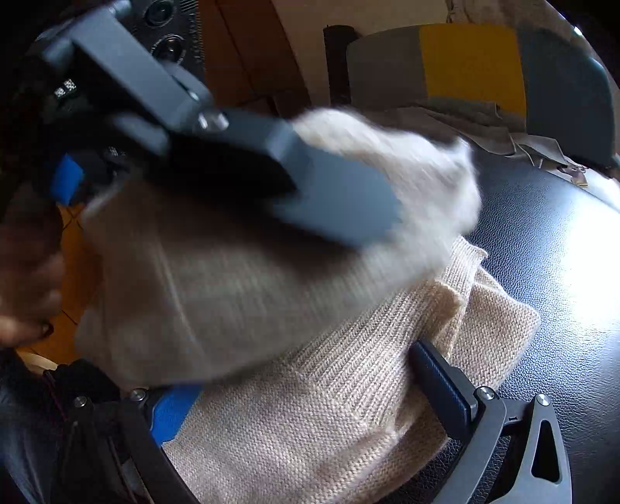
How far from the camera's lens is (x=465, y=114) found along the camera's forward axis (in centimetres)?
51.9

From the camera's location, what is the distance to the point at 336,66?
85.3cm

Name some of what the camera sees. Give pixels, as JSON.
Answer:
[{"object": "beige sweater", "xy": [310, 419]}, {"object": "black table", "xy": [562, 252]}, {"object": "chair", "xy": [484, 70]}]

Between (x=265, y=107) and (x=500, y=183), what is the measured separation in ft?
3.899

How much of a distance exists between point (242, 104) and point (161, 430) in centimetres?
127.8

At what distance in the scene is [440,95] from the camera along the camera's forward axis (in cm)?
60.3

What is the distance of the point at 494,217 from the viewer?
0.669 ft

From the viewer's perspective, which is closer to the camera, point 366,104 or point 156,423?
point 156,423

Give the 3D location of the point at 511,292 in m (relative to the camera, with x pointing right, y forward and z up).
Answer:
(0.167, 0.142, -0.022)

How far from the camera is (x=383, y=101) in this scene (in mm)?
797

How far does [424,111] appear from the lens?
0.654 meters

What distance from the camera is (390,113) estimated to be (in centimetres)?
76.6

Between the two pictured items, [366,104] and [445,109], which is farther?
[366,104]

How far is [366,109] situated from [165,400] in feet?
3.806

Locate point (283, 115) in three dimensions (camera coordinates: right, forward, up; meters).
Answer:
(-0.141, 1.131, 0.839)

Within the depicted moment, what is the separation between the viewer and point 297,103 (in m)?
1.151

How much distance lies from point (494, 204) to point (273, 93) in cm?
124.9
